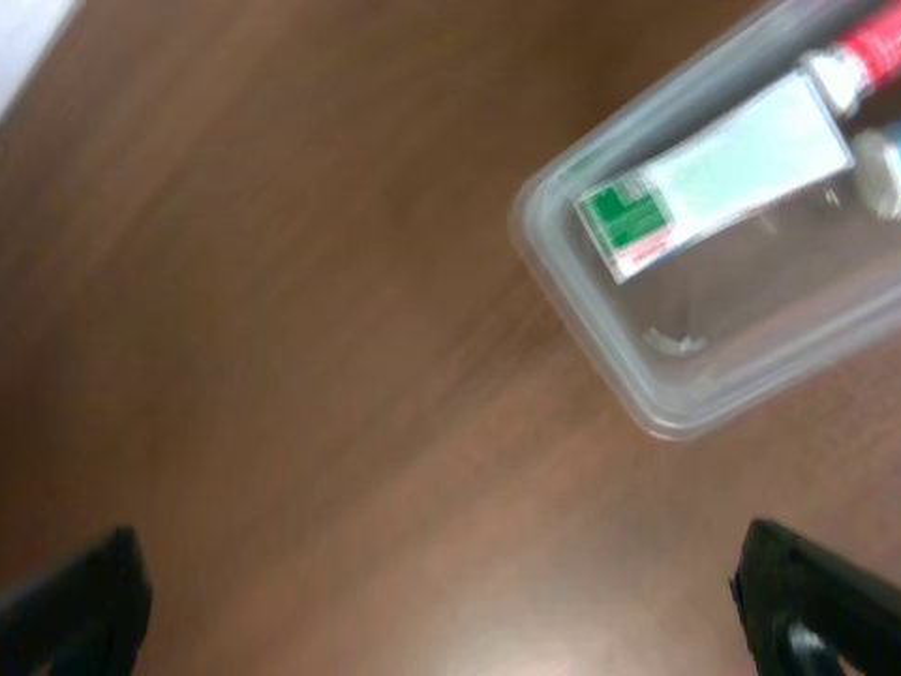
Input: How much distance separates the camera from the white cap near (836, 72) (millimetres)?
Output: 288 millimetres.
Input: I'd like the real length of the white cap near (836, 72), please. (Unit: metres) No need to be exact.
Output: 0.03 metres.
